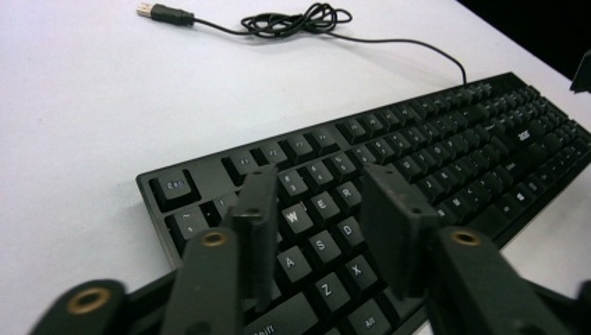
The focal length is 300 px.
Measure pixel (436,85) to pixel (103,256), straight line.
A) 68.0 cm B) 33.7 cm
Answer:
B)
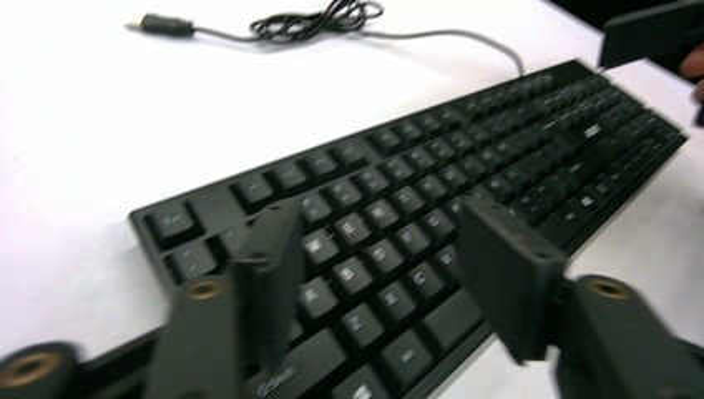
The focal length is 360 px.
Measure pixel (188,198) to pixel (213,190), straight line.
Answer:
1.1 cm
